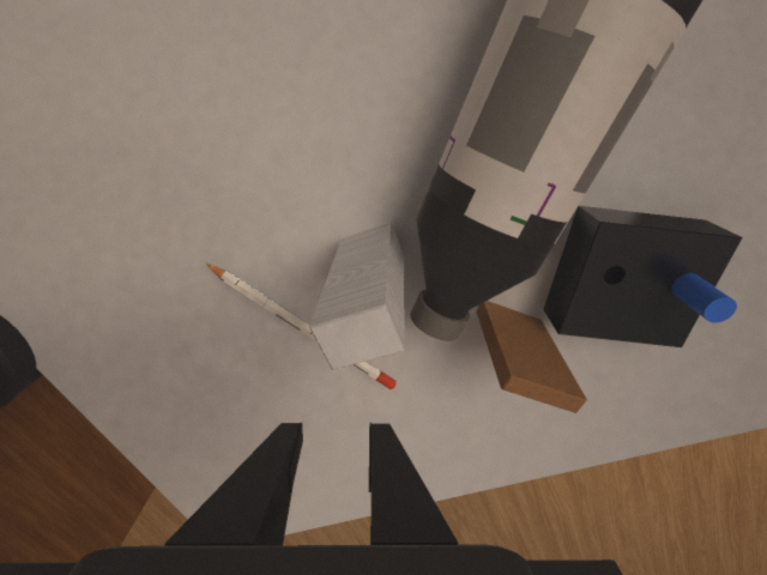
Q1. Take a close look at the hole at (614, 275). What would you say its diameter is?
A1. 1.1 centimetres.

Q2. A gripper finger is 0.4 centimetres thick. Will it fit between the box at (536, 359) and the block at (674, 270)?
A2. Yep.

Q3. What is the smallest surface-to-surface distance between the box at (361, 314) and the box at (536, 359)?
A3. 5.8 centimetres.

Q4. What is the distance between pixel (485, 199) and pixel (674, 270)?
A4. 12.3 centimetres.

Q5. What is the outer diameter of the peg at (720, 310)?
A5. 1.4 centimetres.

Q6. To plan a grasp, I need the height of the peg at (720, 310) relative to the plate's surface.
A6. 2.6 centimetres.

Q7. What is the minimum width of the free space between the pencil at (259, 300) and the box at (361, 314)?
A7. 5.0 centimetres.

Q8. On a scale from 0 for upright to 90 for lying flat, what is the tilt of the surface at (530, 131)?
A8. 71 degrees.

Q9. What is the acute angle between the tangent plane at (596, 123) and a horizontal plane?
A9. 18 degrees.

